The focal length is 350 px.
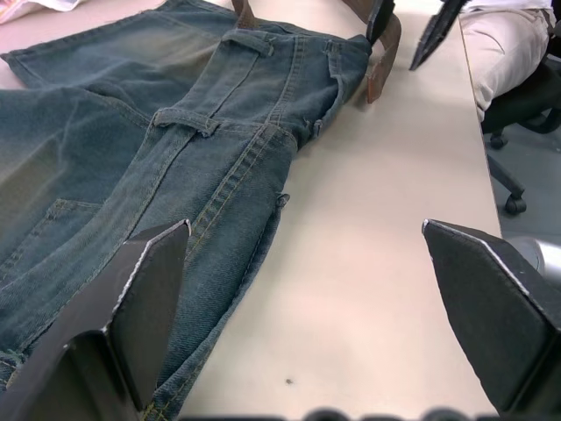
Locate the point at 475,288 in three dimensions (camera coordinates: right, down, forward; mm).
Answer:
(44, 18, 77)

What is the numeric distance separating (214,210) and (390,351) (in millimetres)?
131

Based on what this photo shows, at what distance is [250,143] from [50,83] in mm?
249

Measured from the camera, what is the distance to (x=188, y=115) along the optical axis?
0.861ft

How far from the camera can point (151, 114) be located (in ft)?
1.00

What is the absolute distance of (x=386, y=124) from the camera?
30.1 centimetres

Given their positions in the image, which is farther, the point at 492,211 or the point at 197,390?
the point at 492,211

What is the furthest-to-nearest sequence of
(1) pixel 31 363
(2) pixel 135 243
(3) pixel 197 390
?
1. (3) pixel 197 390
2. (2) pixel 135 243
3. (1) pixel 31 363

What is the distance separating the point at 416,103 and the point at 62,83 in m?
0.35

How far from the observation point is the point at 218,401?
0.16 m

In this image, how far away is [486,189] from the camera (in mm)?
245

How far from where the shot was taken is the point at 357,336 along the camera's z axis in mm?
181

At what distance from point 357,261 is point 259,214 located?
67mm

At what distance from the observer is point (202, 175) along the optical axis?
0.24 m

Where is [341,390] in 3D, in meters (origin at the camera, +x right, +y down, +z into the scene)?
(0.030, 0.087, 0.164)

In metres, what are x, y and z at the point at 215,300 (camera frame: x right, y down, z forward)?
(-0.034, 0.049, 0.185)

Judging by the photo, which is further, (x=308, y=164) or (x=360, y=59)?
(x=360, y=59)

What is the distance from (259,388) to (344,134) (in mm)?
208

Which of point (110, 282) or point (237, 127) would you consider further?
point (237, 127)

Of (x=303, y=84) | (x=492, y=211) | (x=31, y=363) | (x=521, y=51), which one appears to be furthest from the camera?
(x=521, y=51)

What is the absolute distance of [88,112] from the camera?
303mm

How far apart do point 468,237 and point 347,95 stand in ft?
0.85

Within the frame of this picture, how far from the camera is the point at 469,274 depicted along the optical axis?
0.08 metres
